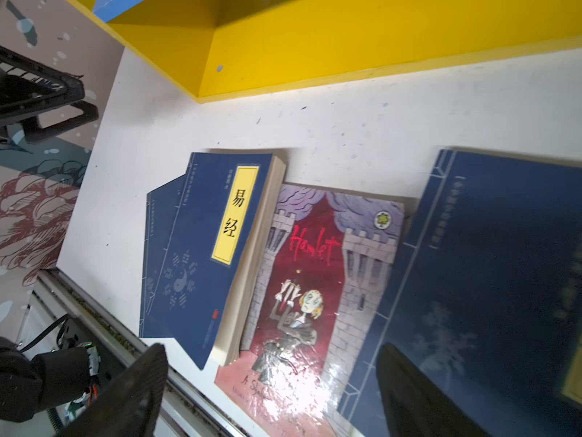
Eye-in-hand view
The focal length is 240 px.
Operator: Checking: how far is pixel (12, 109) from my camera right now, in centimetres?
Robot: approximately 18.0 centimetres
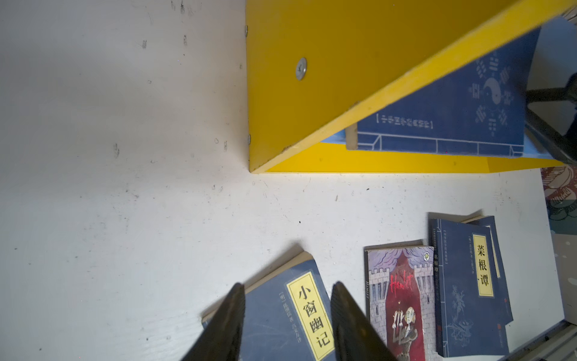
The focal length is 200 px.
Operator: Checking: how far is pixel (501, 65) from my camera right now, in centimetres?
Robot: approximately 16.4 centimetres
